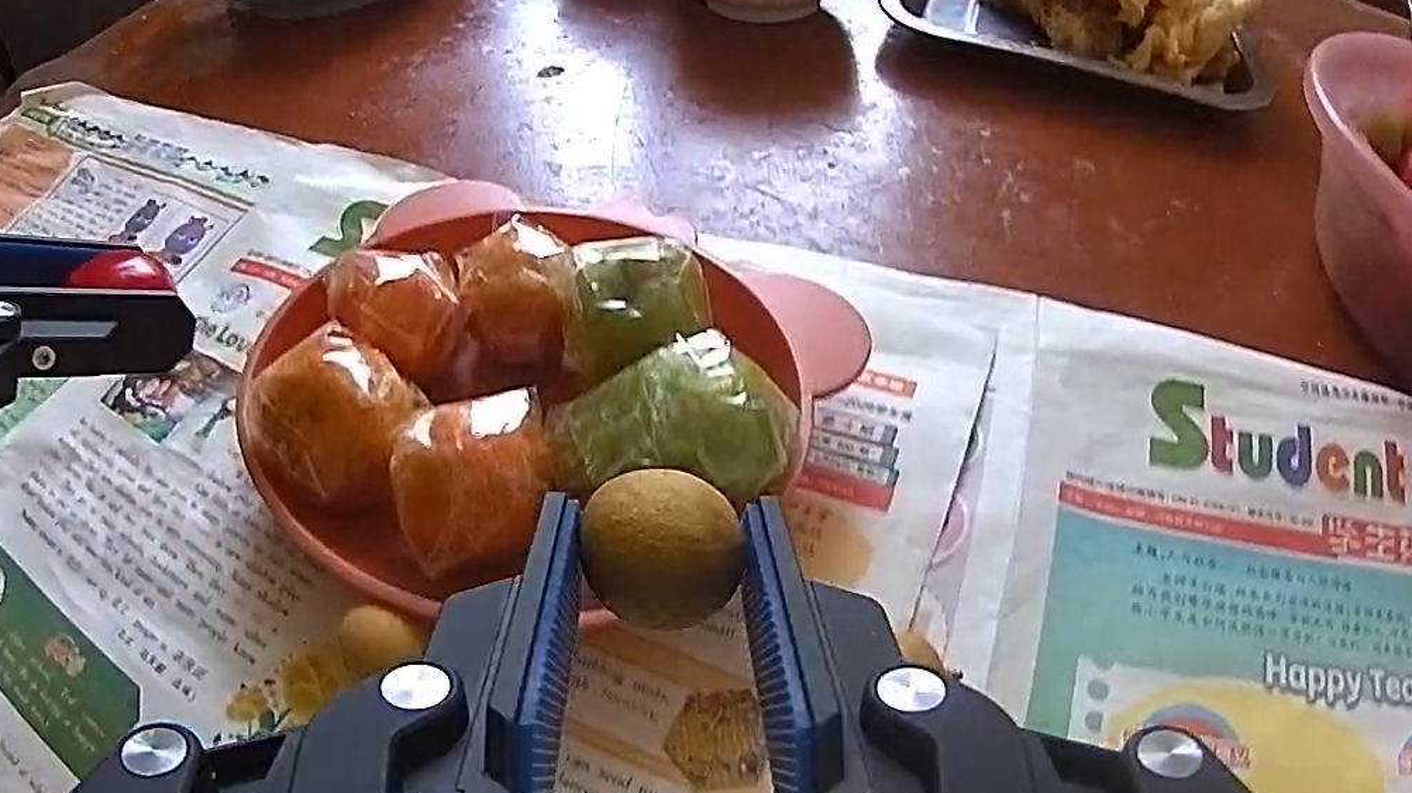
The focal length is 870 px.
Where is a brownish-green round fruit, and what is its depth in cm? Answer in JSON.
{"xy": [665, 550], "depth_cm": 11.1}
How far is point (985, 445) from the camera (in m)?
0.22
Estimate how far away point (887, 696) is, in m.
0.07
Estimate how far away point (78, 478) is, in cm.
22.8
